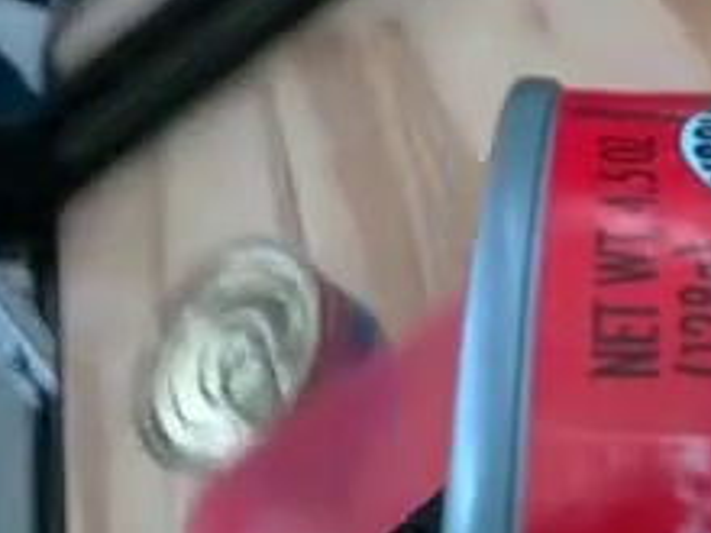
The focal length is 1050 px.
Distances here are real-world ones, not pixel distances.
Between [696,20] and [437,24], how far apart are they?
128mm

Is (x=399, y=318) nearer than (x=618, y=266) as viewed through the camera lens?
No

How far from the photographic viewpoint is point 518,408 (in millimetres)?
63

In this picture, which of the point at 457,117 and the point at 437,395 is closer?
the point at 437,395

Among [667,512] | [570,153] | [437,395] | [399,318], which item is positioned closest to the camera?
[667,512]

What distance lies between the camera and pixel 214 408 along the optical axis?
1.247ft

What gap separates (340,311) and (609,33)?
0.477 ft

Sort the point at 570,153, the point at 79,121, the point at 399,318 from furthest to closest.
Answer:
the point at 79,121, the point at 399,318, the point at 570,153

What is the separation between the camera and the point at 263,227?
0.48m

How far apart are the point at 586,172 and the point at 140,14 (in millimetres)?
544

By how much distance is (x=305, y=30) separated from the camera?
52.1cm

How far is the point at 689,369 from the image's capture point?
62mm

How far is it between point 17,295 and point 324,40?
0.19 metres

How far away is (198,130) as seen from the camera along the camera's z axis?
54.2cm

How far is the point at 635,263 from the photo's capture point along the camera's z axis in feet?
0.23

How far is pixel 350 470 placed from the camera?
33.6 centimetres

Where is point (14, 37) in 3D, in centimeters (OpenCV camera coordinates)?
(-18.3, -12.8, 64.1)

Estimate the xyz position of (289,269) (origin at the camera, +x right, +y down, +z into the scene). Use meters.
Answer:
(-0.021, 0.001, 0.388)

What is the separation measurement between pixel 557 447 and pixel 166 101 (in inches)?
20.23

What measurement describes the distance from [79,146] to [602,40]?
0.957 ft

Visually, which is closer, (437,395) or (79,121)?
(437,395)

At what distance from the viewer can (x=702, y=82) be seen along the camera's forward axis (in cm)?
35.3

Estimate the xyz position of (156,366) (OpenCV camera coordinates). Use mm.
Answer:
(-69, 36, 408)
